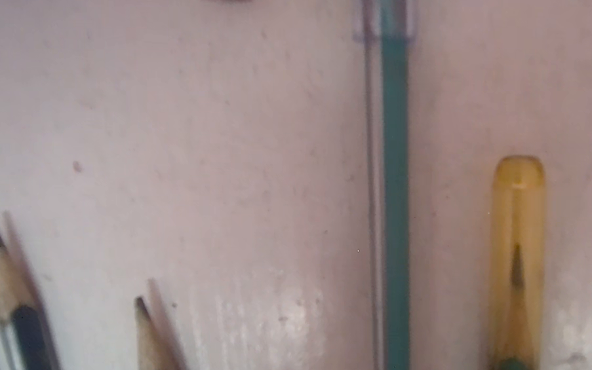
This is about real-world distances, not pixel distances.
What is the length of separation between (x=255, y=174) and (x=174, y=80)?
2.1 centimetres

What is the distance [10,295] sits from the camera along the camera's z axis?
10.9 centimetres

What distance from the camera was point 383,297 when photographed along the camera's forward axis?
0.272 feet

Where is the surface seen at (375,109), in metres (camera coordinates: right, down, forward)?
(0.014, -0.012, 0.077)

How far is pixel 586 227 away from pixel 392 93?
4.2cm

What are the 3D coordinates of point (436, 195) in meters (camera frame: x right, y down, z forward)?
(0.026, 0.002, 0.078)

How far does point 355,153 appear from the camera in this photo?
81mm

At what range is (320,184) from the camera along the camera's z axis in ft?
0.275

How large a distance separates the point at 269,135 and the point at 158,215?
0.091ft

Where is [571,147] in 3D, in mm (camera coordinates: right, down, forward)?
(48, -6, 68)

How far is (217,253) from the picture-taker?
0.306ft

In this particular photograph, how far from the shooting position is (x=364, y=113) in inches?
3.10

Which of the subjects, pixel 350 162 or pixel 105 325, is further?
pixel 105 325

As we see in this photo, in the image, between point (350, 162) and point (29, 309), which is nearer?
point (350, 162)

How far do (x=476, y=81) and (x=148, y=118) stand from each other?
0.061 metres

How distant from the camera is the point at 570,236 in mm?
71

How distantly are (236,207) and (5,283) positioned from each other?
0.178 ft

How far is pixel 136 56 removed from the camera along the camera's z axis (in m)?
0.090

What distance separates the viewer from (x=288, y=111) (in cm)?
8.3

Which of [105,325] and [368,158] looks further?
[105,325]
